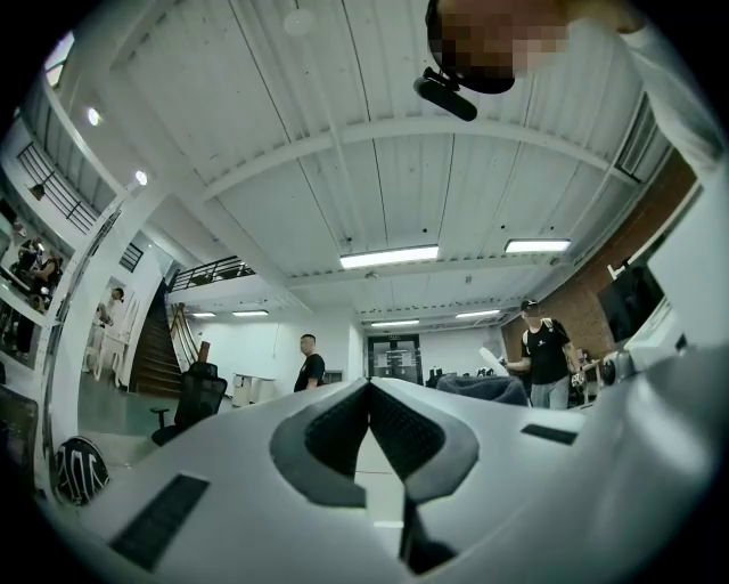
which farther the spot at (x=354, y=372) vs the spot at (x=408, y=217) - The spot at (x=354, y=372)
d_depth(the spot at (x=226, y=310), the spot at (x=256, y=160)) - 322 centimeters
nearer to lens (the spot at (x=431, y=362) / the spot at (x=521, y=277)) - The spot at (x=521, y=277)
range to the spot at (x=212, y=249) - 413 centimeters
